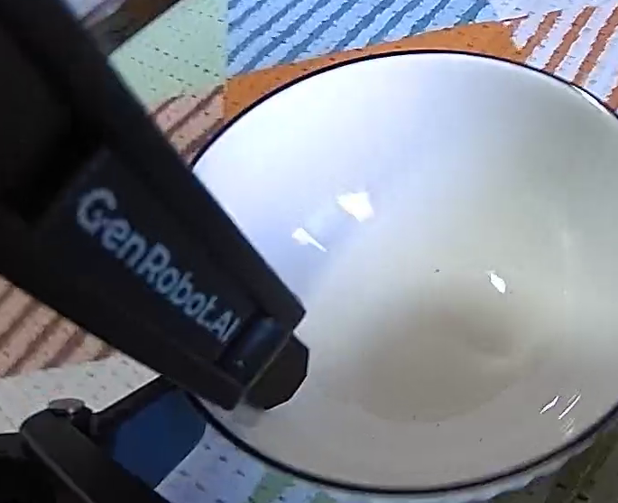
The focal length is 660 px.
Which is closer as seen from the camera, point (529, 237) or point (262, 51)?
point (529, 237)

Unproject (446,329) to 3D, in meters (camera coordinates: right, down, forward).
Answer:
(0.033, 0.019, 0.162)

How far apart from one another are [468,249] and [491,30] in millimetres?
152

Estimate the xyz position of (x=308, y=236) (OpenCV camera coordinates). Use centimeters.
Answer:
(0.0, -0.4, 16.7)

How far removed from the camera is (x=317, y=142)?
0.166 metres

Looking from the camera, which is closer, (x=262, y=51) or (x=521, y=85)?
(x=521, y=85)

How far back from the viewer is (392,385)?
0.510 feet

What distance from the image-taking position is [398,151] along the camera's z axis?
168mm

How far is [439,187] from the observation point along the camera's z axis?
16.8cm

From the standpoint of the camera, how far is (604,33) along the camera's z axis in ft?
0.867

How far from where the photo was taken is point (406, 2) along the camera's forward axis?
0.297 meters

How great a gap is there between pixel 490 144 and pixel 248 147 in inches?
2.33

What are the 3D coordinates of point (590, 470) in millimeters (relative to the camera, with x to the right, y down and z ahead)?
(73, 60, 162)

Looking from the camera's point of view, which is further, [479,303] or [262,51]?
[262,51]

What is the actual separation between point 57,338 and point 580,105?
7.00 inches

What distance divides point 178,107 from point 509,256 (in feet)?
0.552

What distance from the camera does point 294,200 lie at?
16.5cm

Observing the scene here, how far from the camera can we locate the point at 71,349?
0.703 ft

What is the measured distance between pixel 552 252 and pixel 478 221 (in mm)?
21

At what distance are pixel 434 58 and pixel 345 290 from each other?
0.203 feet

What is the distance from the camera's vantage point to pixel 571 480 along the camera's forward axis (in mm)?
162
